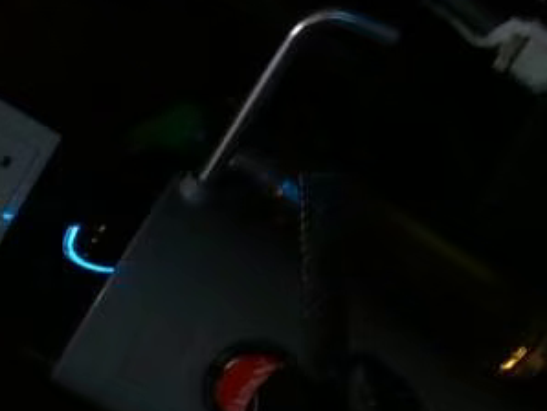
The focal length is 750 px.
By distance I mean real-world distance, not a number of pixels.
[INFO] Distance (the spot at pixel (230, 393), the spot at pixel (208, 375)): 14 mm
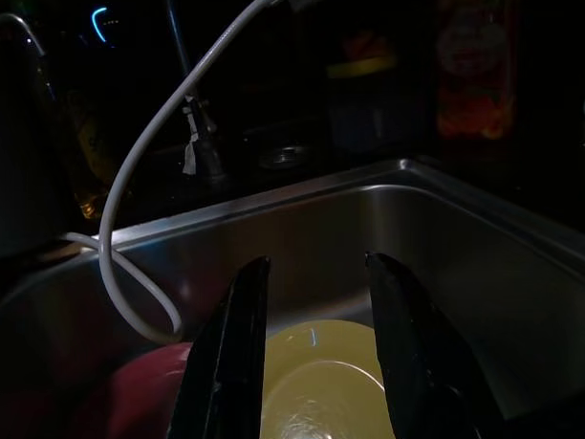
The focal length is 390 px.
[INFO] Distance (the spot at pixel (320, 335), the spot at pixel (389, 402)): 328 mm
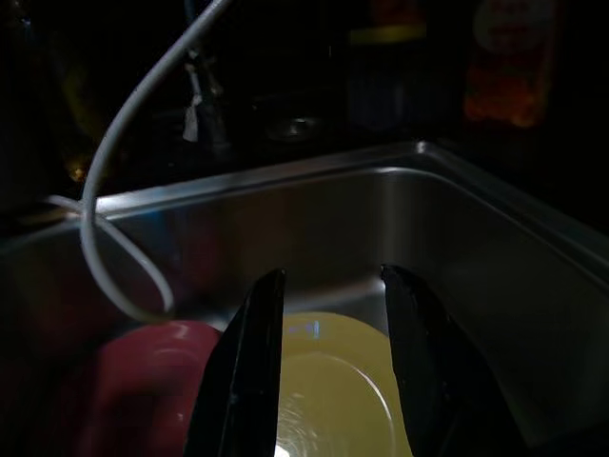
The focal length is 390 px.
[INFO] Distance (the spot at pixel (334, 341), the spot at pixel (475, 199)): 195 mm
